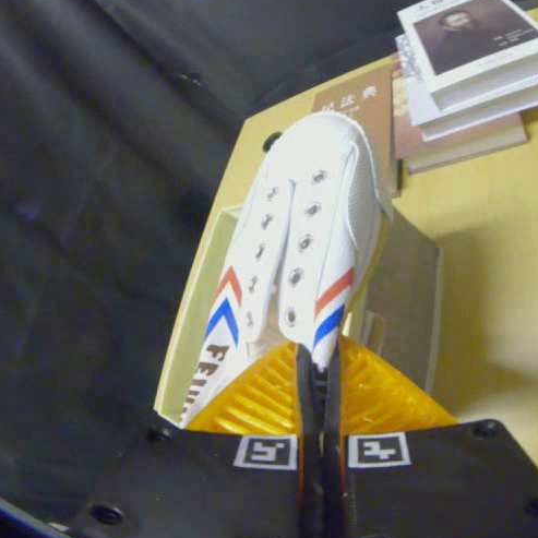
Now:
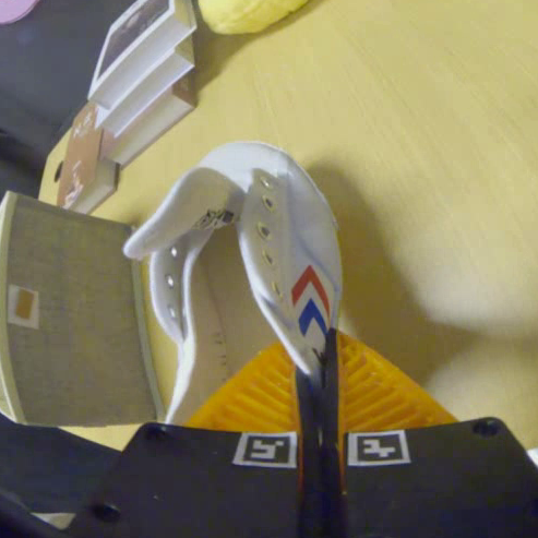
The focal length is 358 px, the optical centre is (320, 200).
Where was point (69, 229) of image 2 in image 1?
[406, 243]
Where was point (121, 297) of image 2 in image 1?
[425, 327]
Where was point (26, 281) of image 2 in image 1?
[375, 307]
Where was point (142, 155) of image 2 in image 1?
[445, 168]
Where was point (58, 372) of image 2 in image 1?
hidden
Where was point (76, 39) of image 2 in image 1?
[324, 10]
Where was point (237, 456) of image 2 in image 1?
on the gripper
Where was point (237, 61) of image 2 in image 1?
out of view
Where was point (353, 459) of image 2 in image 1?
on the gripper
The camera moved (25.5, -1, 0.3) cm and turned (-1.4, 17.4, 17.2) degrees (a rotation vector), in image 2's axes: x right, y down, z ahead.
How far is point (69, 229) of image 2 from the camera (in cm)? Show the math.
Same point in image 1: (406, 243)
Lens distortion: too large to triangulate
Depth ≈ 31.0 cm
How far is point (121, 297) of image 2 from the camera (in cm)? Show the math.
Same point in image 1: (425, 327)
Lens distortion: too large to triangulate
Depth ≈ 33.5 cm
